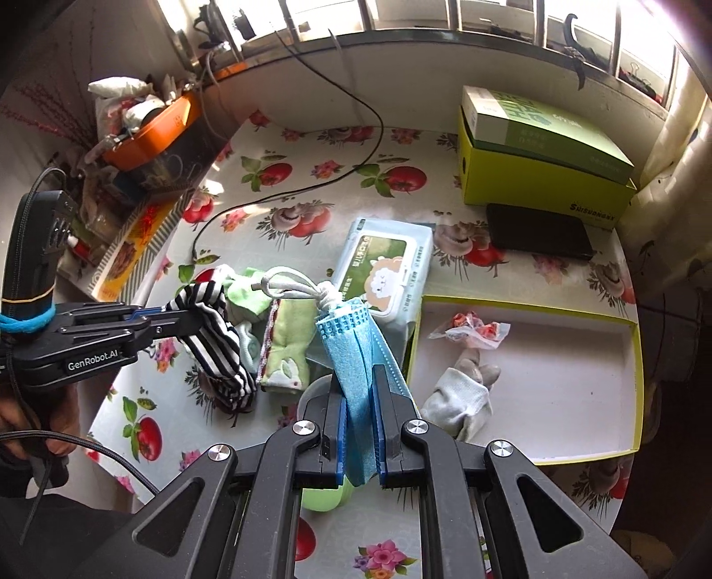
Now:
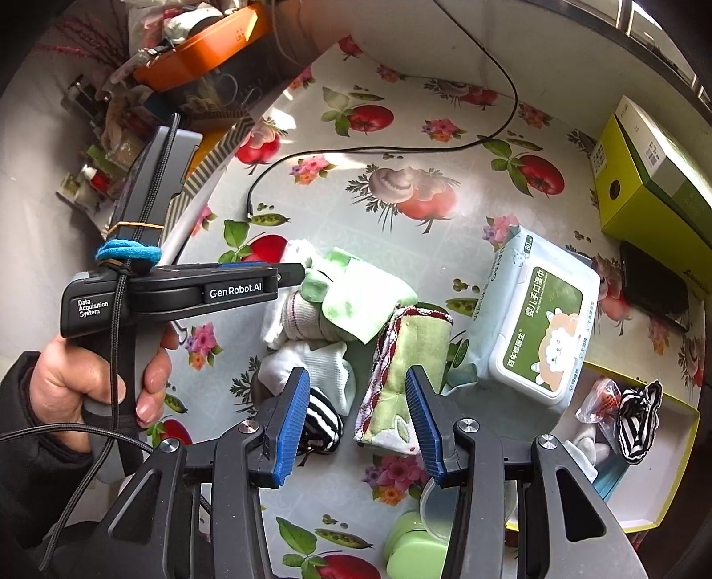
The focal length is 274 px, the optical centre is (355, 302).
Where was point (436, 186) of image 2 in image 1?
[317, 211]
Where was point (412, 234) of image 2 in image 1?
[298, 247]
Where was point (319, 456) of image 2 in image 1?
[243, 415]
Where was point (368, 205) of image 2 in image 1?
[269, 236]
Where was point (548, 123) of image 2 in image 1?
[417, 137]
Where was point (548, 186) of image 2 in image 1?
[410, 185]
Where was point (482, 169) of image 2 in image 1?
[354, 189]
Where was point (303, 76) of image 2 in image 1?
[225, 150]
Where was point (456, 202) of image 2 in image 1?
[330, 218]
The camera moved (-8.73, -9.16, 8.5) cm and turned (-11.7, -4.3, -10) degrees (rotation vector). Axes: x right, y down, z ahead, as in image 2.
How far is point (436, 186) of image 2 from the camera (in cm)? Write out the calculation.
In image 1: (317, 211)
Lens distortion: too large to triangulate
Estimated depth ≈ 27.4 cm
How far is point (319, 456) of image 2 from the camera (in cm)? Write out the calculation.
In image 1: (243, 415)
Lens distortion: too large to triangulate
Estimated depth ≈ 22.0 cm
